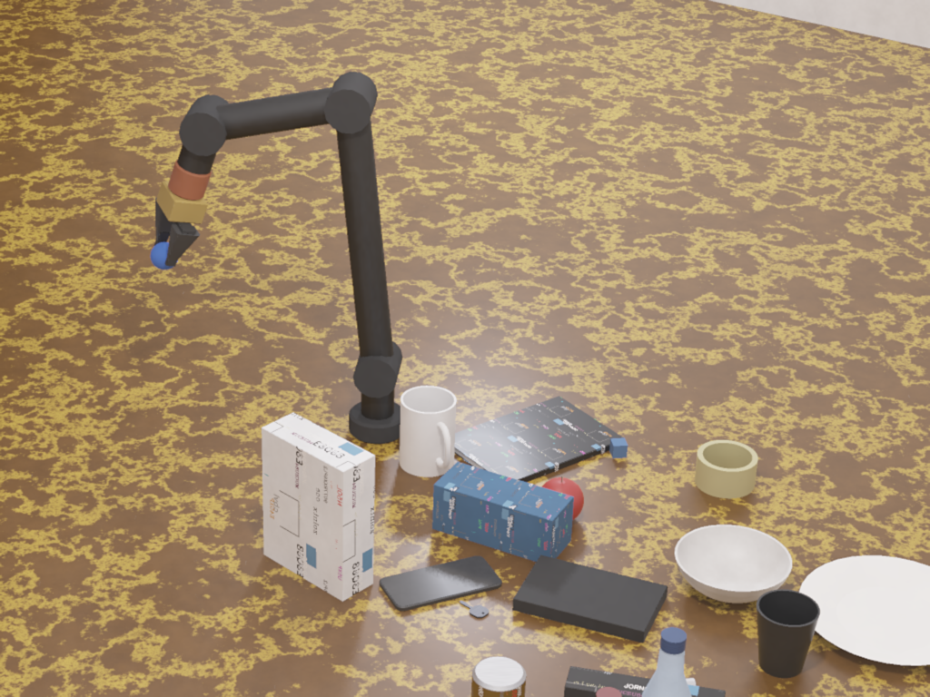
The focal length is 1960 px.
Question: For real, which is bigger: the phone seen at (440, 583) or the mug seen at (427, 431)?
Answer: The phone.

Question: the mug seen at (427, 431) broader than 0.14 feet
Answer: Yes.

